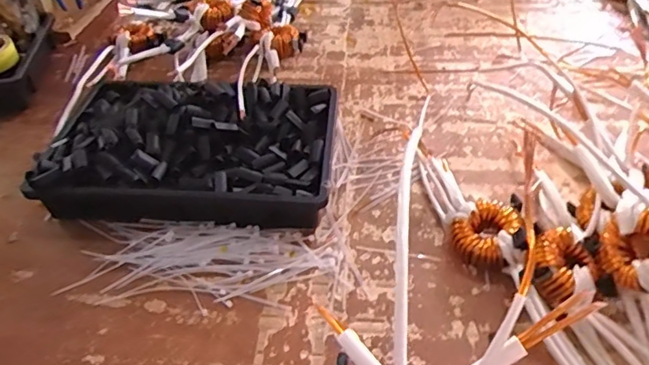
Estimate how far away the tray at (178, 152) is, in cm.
67.9
